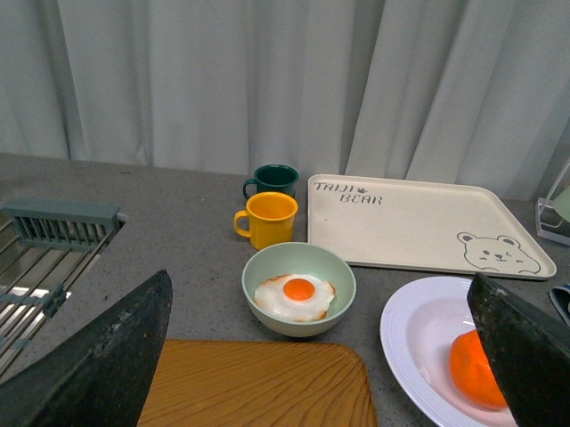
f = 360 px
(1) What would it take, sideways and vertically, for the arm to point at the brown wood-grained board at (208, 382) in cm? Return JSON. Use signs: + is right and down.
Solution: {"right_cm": -8.5, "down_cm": 25.0}
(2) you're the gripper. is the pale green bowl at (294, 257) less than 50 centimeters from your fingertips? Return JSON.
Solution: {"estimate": true}
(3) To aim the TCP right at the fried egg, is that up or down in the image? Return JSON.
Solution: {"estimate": "down"}
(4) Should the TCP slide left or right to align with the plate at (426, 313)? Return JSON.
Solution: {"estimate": "right"}
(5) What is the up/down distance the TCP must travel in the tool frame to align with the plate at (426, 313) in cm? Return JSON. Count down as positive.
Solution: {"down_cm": 25.3}
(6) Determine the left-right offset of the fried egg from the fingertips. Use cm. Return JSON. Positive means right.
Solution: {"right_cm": -0.1}
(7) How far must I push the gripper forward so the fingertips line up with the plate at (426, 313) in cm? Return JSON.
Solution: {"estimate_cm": 24.0}
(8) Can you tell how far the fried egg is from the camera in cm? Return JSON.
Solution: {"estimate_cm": 43.5}
